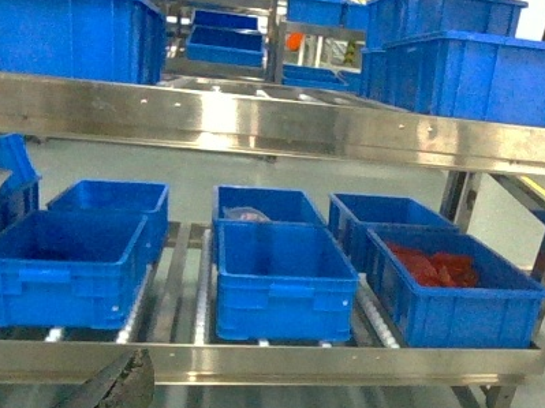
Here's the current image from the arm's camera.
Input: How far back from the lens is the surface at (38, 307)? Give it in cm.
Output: Roughly 123.6 centimeters
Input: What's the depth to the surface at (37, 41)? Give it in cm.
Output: Roughly 97.5 centimeters
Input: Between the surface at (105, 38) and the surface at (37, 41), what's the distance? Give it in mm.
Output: Roughly 112 millimeters
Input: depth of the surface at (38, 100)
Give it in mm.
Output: Roughly 973 millimeters
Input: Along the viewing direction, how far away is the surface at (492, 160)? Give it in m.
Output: Roughly 1.116 meters
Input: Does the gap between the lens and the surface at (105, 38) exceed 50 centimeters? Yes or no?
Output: Yes
